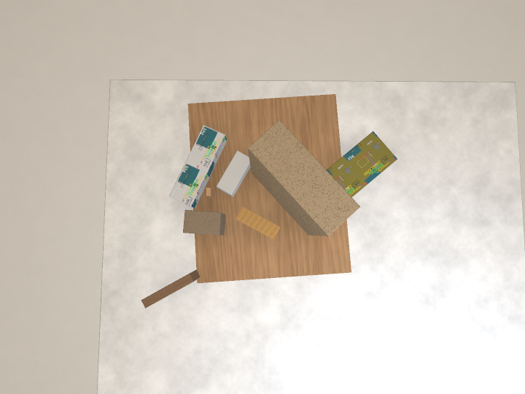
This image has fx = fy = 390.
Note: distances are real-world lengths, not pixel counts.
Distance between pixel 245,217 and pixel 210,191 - 3 in
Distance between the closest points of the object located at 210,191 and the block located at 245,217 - 2 in
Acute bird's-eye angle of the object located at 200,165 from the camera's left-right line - 65°
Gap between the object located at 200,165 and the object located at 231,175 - 1 in
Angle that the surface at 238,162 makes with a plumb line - 90°
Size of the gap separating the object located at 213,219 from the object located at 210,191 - 1 in
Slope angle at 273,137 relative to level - 0°
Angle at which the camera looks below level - 85°
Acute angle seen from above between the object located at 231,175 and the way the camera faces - 27°
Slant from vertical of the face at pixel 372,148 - 90°
